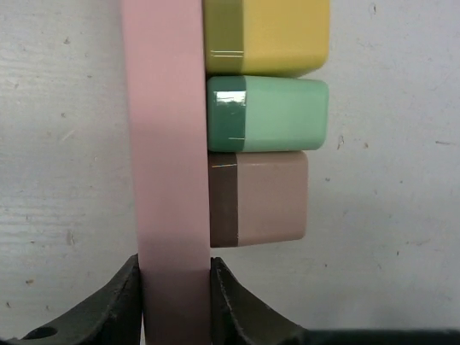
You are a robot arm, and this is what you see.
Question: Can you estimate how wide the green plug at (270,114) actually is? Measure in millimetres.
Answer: Roughly 26 mm.

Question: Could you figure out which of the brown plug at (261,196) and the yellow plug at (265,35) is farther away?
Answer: My answer is the brown plug.

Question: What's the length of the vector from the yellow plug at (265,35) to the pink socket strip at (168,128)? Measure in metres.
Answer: approx 0.046 m

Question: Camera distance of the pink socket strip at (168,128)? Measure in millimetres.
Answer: Looks like 113 mm.

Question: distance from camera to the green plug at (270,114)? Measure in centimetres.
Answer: Approximately 11.9 cm.

